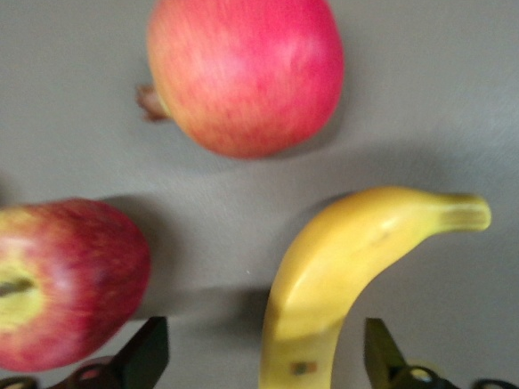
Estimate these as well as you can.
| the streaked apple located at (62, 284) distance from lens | 13 centimetres |
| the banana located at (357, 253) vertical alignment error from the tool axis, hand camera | up 4 centimetres |
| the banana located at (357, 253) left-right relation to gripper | right |
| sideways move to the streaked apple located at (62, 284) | left 7 centimetres |
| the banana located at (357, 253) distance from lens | 15 centimetres |
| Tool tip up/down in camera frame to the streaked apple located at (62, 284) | up |
